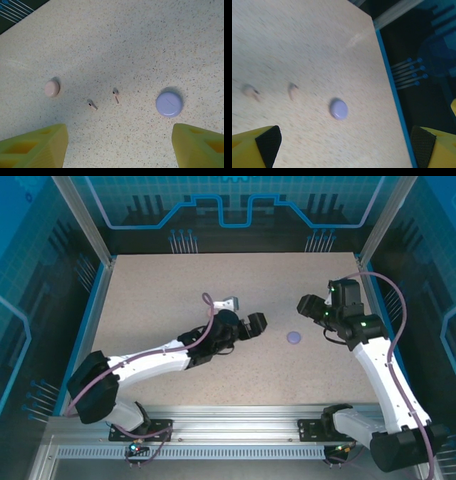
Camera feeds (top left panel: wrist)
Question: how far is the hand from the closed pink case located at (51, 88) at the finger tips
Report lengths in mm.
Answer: around 404 mm

